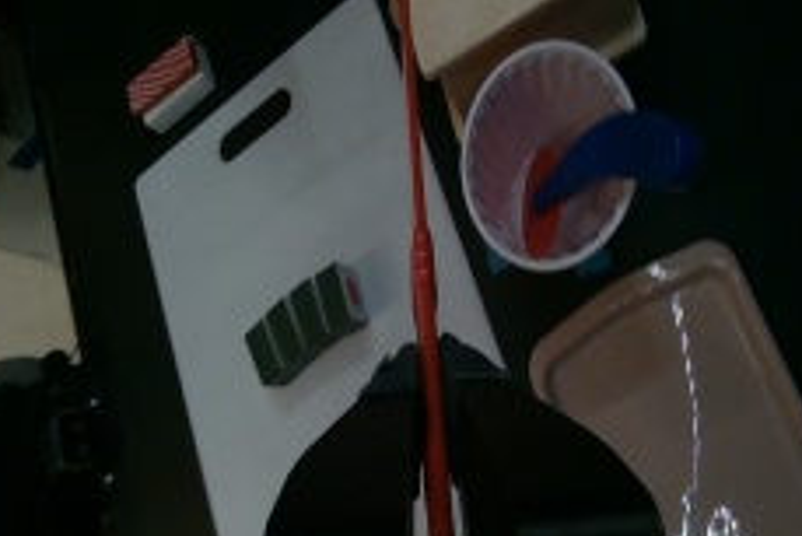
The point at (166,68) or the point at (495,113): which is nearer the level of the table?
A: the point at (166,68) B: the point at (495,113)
A
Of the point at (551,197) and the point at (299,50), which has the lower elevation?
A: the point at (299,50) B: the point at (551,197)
A
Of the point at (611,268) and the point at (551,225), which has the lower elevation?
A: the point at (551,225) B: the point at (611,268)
B
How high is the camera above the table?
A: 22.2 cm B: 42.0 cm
B
